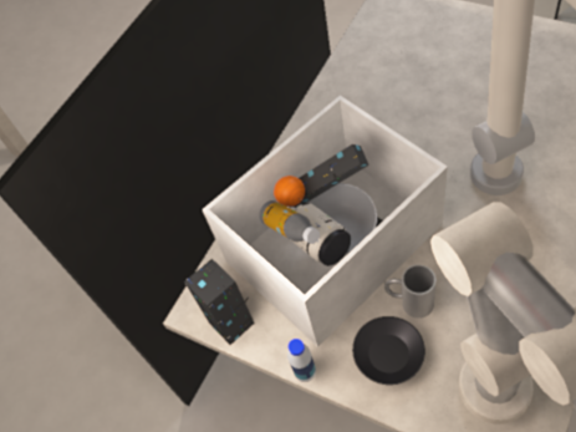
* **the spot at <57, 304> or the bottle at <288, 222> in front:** bottle at <288, 222>
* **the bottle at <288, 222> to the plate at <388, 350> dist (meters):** 0.34
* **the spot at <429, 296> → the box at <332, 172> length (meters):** 0.32
